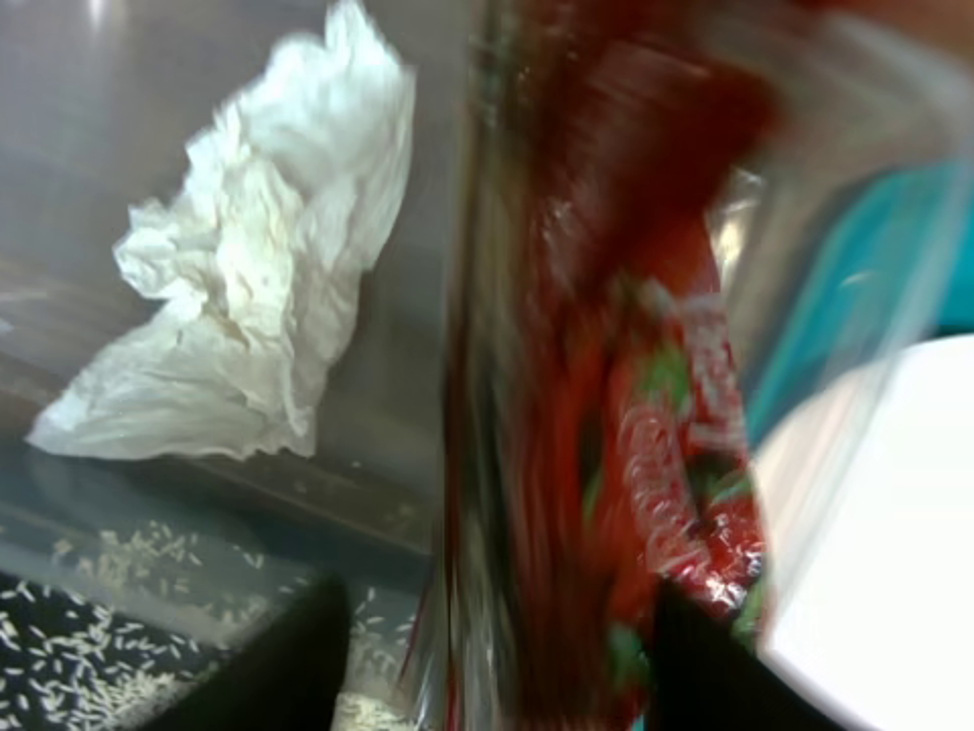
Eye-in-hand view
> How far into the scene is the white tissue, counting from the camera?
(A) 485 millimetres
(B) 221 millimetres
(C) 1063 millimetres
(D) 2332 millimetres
B
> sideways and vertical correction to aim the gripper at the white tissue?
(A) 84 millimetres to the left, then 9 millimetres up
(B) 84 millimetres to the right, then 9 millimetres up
A
